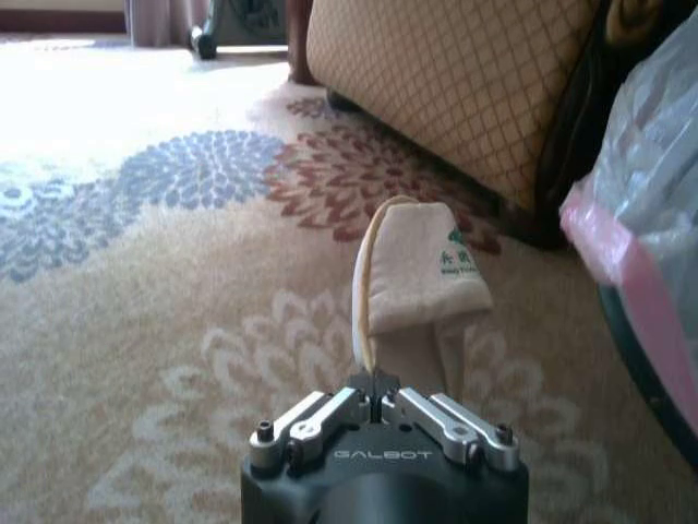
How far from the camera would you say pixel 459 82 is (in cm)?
60.3

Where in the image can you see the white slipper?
[420, 277]

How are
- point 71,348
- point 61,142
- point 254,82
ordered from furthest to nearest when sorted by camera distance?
1. point 254,82
2. point 61,142
3. point 71,348

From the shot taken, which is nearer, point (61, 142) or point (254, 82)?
point (61, 142)

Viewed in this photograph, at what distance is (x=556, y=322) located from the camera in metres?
0.445

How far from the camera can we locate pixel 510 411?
1.148 feet

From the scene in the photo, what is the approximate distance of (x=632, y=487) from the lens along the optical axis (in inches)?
11.83

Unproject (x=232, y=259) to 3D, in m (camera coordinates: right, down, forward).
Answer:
(-0.175, -0.008, 0.512)

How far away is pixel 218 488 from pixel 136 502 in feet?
0.199

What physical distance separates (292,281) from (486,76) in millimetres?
382

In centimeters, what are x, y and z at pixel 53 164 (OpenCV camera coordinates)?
(-61.5, -15.7, 72.4)

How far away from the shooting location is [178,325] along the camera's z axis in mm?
412

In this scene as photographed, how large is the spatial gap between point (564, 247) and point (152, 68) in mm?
1569

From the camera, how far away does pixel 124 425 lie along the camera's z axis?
0.320 meters

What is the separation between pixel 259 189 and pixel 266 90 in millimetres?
679

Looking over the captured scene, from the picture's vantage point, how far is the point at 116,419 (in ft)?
1.062

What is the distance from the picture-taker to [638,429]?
1.119 ft

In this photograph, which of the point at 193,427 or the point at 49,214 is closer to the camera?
the point at 193,427
